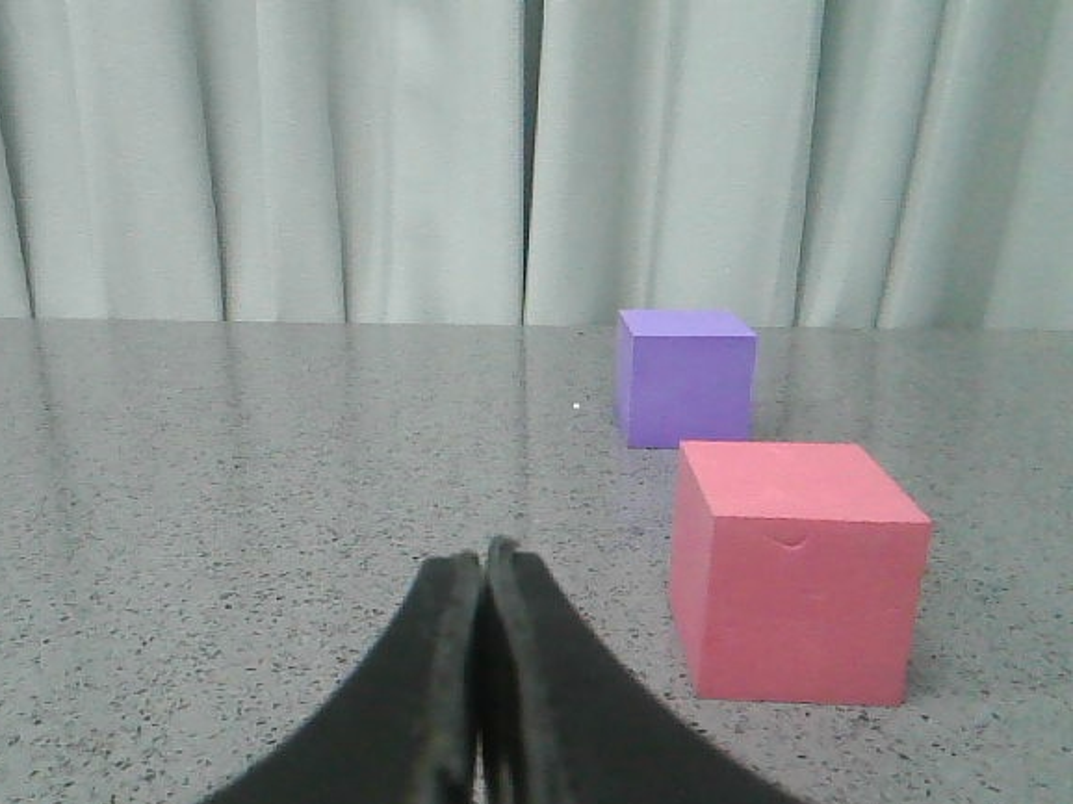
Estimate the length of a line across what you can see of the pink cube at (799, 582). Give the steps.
Actual span ≈ 8.1 cm
Opposite edges: (794, 701), (805, 443)
Apparent span = √((805 − 794)² + (701 − 443)²) = 258 px
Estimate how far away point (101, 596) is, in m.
0.329
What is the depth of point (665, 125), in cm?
68.4
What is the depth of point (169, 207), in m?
0.703
